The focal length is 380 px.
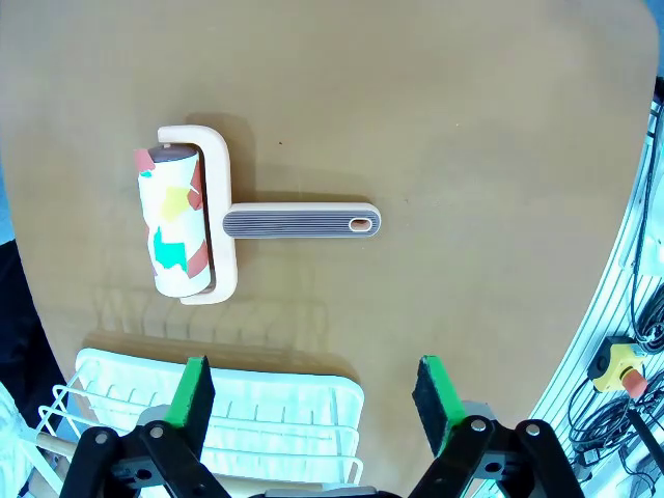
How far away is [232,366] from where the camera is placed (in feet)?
1.212

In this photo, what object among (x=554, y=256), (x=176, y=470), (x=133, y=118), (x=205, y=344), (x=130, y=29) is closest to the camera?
(x=176, y=470)

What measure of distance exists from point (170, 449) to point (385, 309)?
0.256 meters

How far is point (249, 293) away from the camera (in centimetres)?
32.3

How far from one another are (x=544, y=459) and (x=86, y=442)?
13.0 centimetres

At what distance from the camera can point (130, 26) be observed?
0.215 m

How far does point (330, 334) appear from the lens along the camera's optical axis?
34.3cm

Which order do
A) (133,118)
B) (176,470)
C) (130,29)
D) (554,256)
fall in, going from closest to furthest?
(176,470) → (130,29) → (133,118) → (554,256)

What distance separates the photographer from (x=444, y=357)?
1.162ft

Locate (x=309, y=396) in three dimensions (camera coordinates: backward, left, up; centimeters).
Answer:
(-35.5, 2.3, -13.9)

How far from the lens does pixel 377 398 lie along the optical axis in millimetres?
387

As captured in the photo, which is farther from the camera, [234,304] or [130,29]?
[234,304]

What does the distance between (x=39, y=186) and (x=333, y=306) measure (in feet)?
0.987

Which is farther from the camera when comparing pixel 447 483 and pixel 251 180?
pixel 251 180

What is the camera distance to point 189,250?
9.90 inches

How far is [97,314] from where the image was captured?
13.66 inches

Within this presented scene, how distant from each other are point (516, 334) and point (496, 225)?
126 mm

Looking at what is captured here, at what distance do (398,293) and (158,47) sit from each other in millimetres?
275

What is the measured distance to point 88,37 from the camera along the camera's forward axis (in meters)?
0.216

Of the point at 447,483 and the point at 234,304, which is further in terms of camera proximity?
the point at 234,304

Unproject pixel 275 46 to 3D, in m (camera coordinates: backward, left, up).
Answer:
(-0.225, 0.038, 0.141)

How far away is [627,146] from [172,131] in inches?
14.02

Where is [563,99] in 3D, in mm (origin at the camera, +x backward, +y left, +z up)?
(-229, -173, 117)
